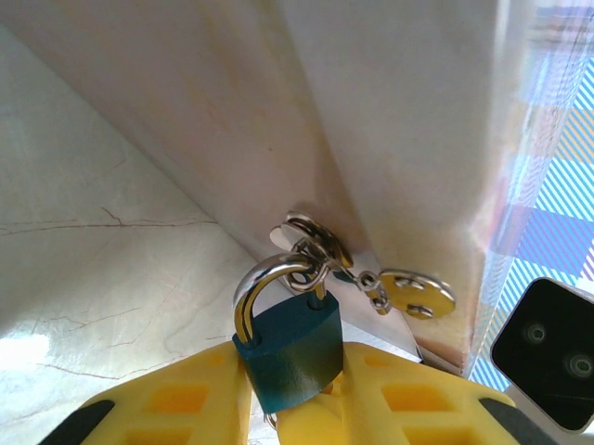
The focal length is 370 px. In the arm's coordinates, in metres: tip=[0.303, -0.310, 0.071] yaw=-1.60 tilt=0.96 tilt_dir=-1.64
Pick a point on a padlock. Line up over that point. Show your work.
Padlock: pixel (292, 349)
Where the gripper would land: (294, 361)
Error right in the image ≈ -0.007 m
Error up in the image ≈ 0.014 m
Image right, in the arm's axes = (cos(yaw), sin(yaw)) = (cos(-1.60), sin(-1.60)) = (-0.029, -1.000)
Image up, in the arm's axes = (-sin(yaw), cos(yaw)) = (1.000, -0.029)
Move = error right × image right + error up × image up = -0.007 × (-0.029, -1.000) + 0.014 × (1.000, -0.029) = (0.014, 0.007) m
Target = tip + move = (0.303, -0.310) + (0.014, 0.007) = (0.317, -0.303) m
Length of the move = √(0.014² + 0.007²) = 0.016 m
Already lined up (within 0.02 m)? 0.016 < 0.02, so yes
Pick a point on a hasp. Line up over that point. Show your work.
Hasp: pixel (311, 235)
Where the gripper would land: (294, 361)
Error right in the image ≈ -0.001 m
Error up in the image ≈ 0.039 m
Image right, in the arm's axes = (cos(yaw), sin(yaw)) = (cos(-1.60), sin(-1.60)) = (-0.029, -1.000)
Image up, in the arm's axes = (-sin(yaw), cos(yaw)) = (1.000, -0.029)
Move = error right × image right + error up × image up = -0.001 × (-0.029, -1.000) + 0.039 × (1.000, -0.029) = (0.039, 0.000) m
Target = tip + move = (0.303, -0.310) + (0.039, 0.000) = (0.342, -0.310) m
Length of the move = √(0.039² + 0.000²) = 0.039 m
Already lined up (within 0.02 m)? 0.039 ≥ 0.02, so no
